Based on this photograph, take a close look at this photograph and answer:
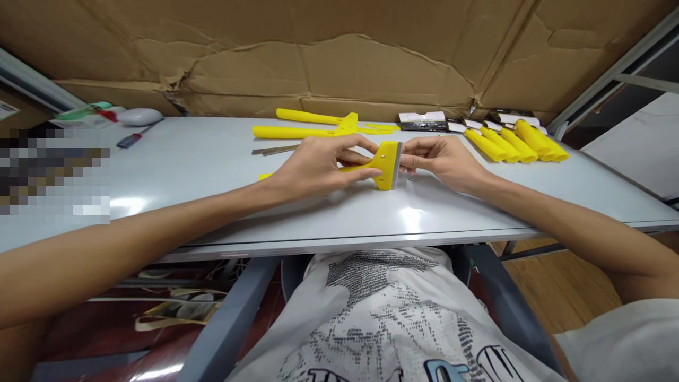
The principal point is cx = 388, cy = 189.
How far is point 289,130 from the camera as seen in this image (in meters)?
0.336

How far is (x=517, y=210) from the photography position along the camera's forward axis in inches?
8.44

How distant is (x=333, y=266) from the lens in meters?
0.377

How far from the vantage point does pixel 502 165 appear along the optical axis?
338 millimetres

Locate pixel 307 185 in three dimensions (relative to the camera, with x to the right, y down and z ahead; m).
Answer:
(-0.084, -0.005, 0.176)

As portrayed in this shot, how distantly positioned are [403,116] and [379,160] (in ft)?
0.886

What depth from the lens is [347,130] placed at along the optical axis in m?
0.366

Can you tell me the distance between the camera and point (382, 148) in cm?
20.5

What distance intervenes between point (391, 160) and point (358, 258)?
0.955 ft

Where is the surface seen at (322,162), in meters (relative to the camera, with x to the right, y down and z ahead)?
(-0.067, -0.036, 0.171)

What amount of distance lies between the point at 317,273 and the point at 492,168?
46.2 centimetres

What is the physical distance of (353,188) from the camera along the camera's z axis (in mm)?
260

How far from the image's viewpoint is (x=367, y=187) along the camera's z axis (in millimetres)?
264

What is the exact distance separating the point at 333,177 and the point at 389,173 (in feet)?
0.266

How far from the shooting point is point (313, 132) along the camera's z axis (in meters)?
0.341

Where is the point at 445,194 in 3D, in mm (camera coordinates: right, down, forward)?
(89, 11, 265)

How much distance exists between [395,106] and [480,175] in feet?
1.112
